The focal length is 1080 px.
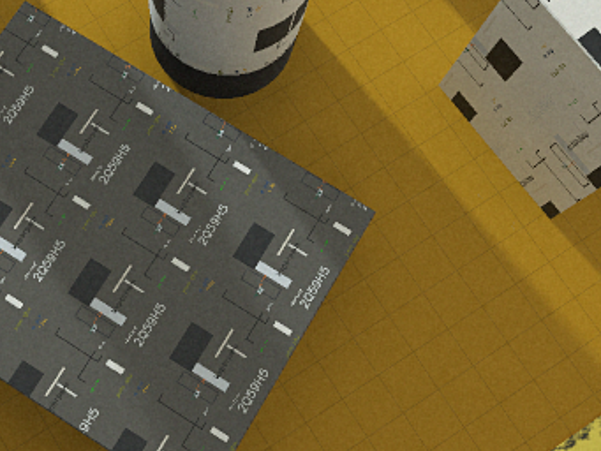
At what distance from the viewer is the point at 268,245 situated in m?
0.556

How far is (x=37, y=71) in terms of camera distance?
56.0cm

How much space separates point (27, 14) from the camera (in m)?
0.566

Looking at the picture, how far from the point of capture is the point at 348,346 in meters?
0.614

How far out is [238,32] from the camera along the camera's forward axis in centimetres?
53.9

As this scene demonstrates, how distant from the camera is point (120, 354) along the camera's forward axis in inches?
21.03

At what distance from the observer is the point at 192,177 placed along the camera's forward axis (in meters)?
0.559
